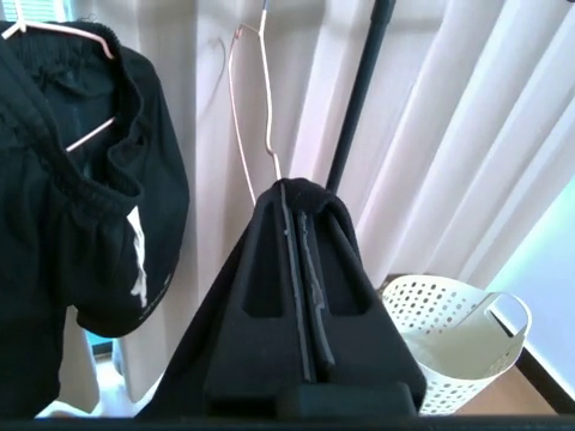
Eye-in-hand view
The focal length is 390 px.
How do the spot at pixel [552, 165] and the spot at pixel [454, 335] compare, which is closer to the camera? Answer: The spot at pixel [552, 165].
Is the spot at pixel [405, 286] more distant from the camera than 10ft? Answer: No.
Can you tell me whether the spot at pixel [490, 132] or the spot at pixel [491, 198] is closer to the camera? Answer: The spot at pixel [490, 132].
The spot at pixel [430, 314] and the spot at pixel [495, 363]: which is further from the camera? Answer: The spot at pixel [430, 314].
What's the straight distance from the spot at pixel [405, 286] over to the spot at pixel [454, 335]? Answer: 0.9ft.
